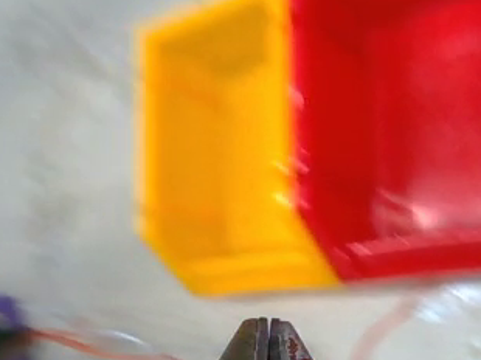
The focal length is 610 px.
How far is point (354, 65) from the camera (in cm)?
36.8
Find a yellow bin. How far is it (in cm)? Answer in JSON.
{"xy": [221, 221], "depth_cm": 44.1}
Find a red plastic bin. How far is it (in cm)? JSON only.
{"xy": [416, 179], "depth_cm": 35.9}
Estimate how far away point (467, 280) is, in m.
0.340
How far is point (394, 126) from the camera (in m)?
0.370
